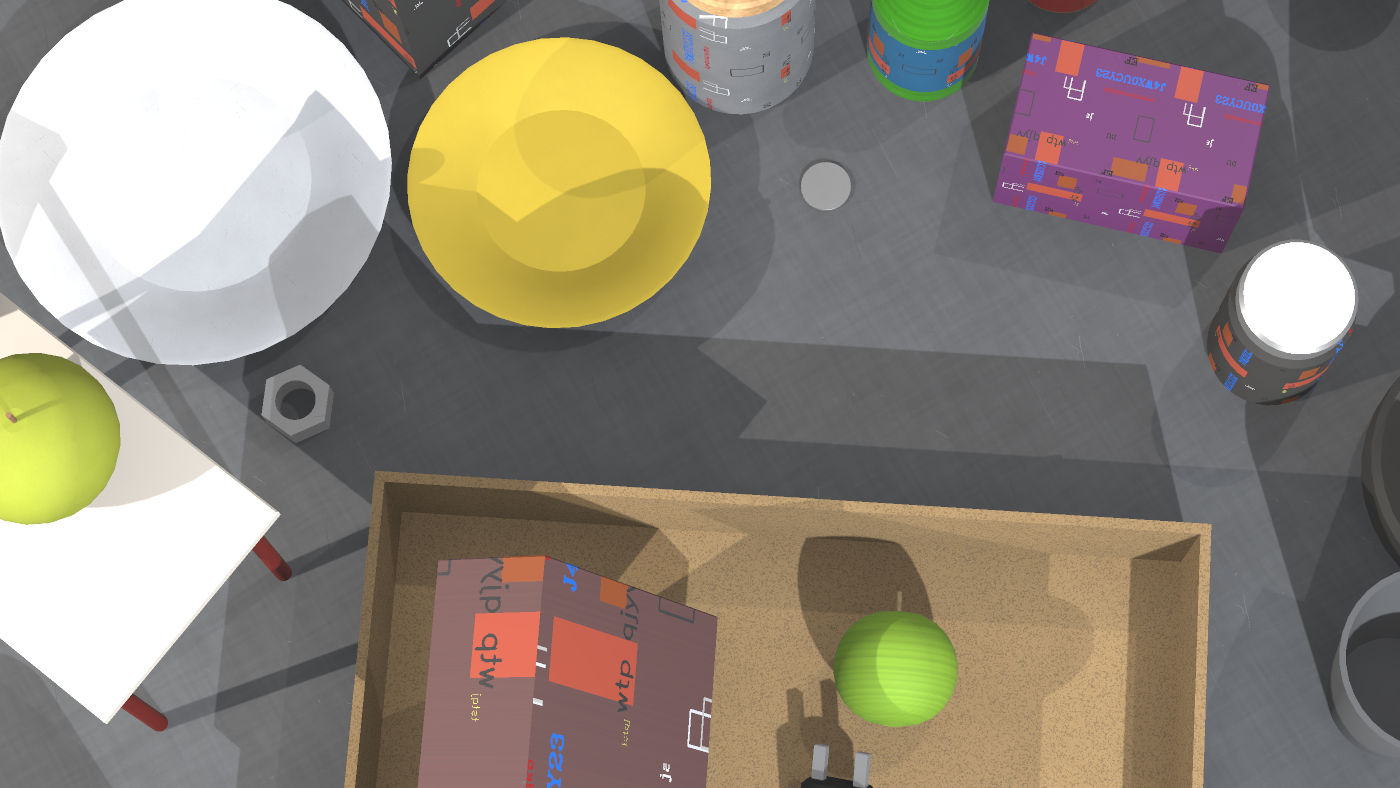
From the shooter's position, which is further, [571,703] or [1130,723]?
[1130,723]

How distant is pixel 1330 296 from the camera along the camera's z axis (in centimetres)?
146.6

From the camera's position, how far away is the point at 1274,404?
1.550 m

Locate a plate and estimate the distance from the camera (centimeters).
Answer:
(193,177), 159.5 centimeters

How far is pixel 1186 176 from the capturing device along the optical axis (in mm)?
1505

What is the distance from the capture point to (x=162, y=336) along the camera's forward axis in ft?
5.128

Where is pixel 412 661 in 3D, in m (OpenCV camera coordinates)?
(-0.143, 0.133, 1.534)

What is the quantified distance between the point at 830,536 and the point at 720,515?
0.065m

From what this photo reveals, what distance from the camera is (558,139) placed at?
1596 millimetres

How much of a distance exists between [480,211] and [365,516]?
6.62 inches

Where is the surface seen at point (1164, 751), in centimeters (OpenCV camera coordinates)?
(22.8, 17.5, 151.5)

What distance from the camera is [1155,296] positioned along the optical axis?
1.573 metres

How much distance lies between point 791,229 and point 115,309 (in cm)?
34.7

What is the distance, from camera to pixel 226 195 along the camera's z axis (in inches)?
62.71

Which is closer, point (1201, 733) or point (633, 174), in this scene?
point (1201, 733)

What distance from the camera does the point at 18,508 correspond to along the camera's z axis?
1.333m

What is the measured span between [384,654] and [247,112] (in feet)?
0.975

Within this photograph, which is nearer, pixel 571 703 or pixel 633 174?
pixel 571 703
